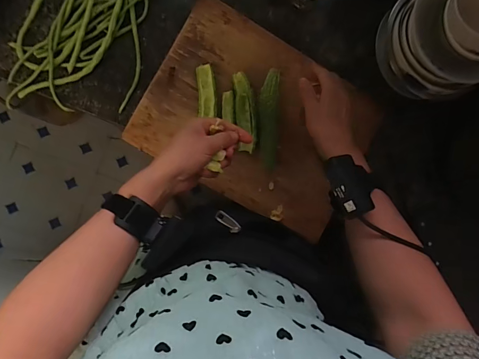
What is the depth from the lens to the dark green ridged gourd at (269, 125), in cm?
56.3
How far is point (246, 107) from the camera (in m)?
0.55
